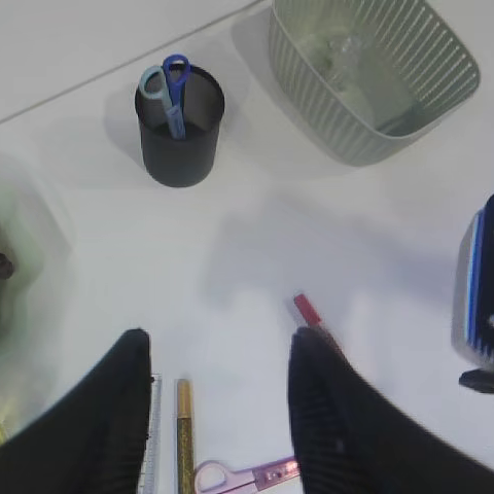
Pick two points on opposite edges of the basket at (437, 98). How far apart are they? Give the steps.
Real size ~ 20.7 cm
Opposite edges: (276, 83), (479, 83)
Apparent size = 479 - 276 = 203 px
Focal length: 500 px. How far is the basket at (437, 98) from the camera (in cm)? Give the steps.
Distance from the camera = focal length * real size / apparent size = 500 * 20.7 / 203 = 51.0 cm
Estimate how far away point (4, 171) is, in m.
0.539
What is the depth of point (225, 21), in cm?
62.2
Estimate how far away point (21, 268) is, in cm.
47.7
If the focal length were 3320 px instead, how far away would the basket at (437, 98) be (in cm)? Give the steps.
Distance from the camera = focal length * real size / apparent size = 3320 * 20.7 / 203 = 338.5 cm
